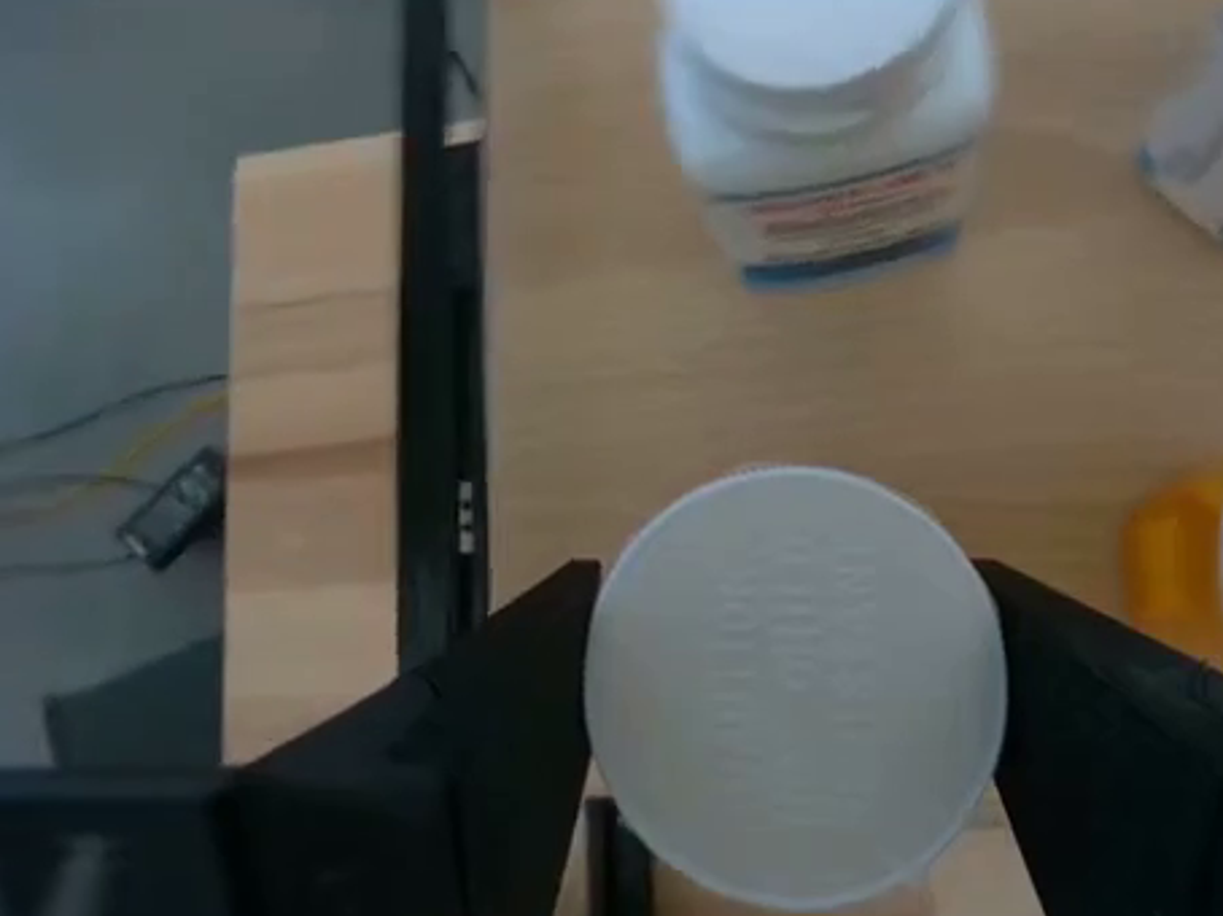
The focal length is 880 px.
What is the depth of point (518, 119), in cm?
20.6
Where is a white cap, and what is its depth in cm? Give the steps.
Location: (796, 669)
Opposite edges: (585, 689), (1003, 689)
Apparent size = 1003 − 585 = 418 px
Actual size ≈ 4.4 cm
Depth = focal length × actual size ÷ apparent size = 880 × 4.4 ÷ 418 = 9.3 cm
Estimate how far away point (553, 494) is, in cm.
19.5
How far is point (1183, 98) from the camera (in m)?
0.14
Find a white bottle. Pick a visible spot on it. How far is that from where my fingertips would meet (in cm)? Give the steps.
Where the fingertips would meet: at (790, 609), depth ≈ 11.0 cm
White bottle: at (825, 57), depth ≈ 10.6 cm
Ahead = object depth − fingertip depth = 10.6 − 11.0 = -0.4 cm
Right of the fingertips ≈ 0.4 cm
Down from the fingertips ≈ -6.8 cm
Distance = √(ahead² + right² + down²) = √((-0.4)² + 0.4² + (-6.8)²) = 6.8 cm
